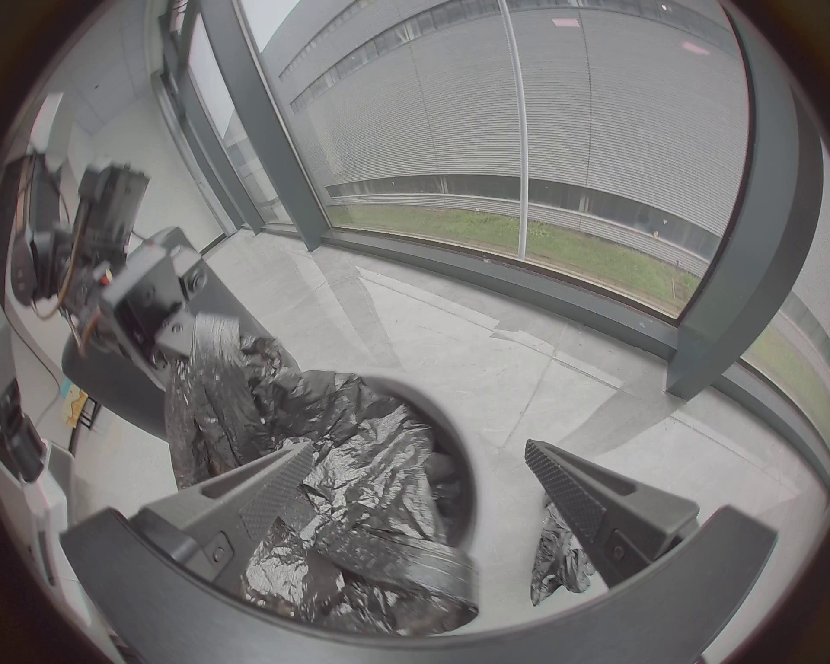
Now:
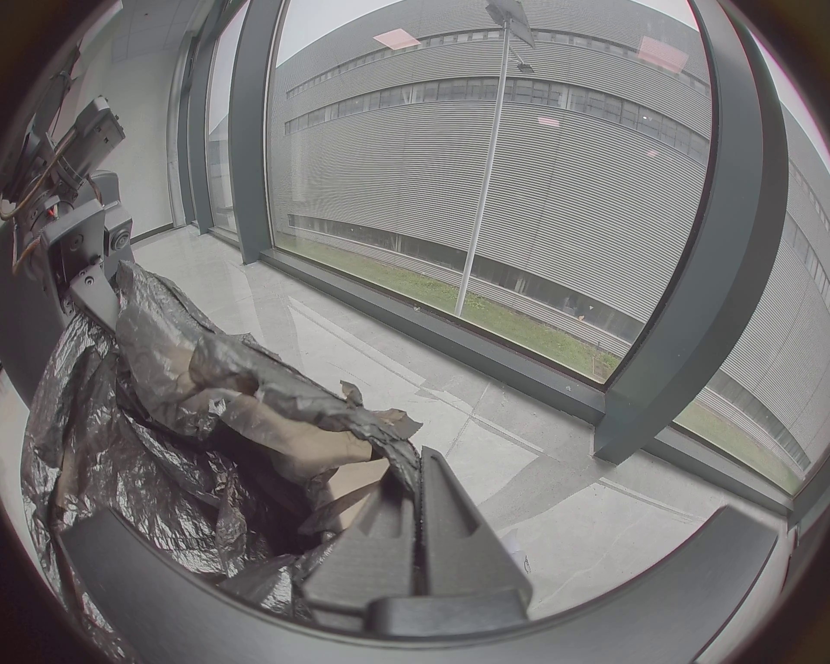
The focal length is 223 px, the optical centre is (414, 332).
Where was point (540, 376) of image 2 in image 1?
[614, 314]
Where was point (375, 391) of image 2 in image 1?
[464, 344]
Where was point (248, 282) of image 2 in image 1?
[319, 267]
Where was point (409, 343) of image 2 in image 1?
[485, 294]
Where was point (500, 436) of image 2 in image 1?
[580, 375]
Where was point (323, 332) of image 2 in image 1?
[404, 298]
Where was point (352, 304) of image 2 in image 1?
[424, 266]
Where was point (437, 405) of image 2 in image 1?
[521, 351]
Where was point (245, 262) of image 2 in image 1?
[310, 249]
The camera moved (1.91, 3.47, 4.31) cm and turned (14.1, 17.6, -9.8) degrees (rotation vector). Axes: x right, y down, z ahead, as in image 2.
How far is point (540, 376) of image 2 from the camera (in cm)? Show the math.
Same point in image 1: (614, 314)
Lens distortion: too large to triangulate
Estimated depth ≈ 39.9 cm
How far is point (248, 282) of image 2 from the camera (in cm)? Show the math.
Same point in image 1: (319, 267)
Lens distortion: too large to triangulate
Estimated depth ≈ 68.7 cm
